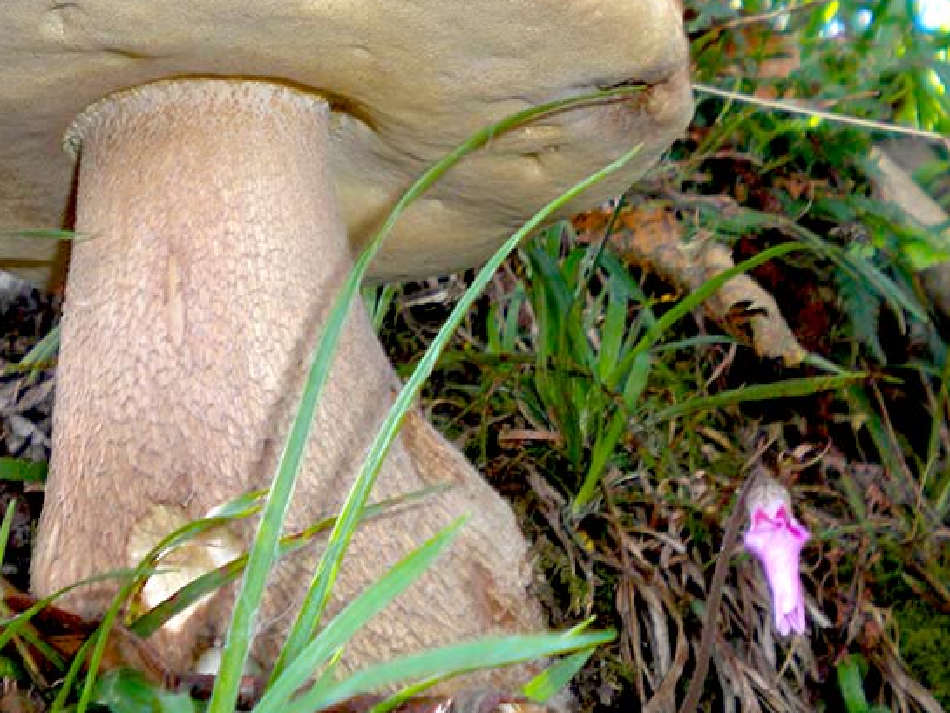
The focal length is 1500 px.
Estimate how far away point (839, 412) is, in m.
0.25
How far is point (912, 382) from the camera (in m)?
0.26
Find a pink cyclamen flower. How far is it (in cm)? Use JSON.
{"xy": [778, 551], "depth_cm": 19.4}
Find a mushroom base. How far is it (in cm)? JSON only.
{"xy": [227, 407], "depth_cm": 19.1}
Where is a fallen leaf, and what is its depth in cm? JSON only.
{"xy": [698, 269], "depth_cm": 26.0}
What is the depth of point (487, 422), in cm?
22.2
